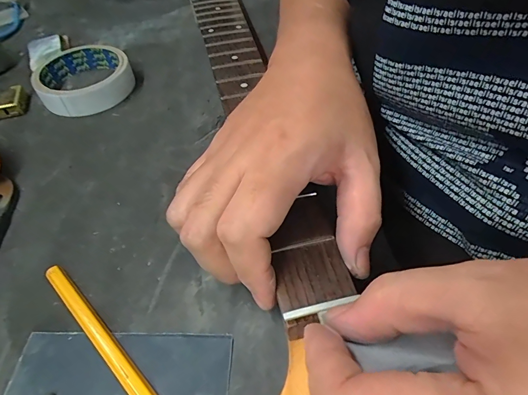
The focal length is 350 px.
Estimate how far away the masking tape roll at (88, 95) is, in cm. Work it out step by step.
Opposite edges: (31, 81), (135, 81)
Physical span: about 10.4 cm
Apparent span = 135 - 31 = 104 px
Distance = focal length * physical span / apparent span = 350 * 10.4 / 104 = 35.0 cm
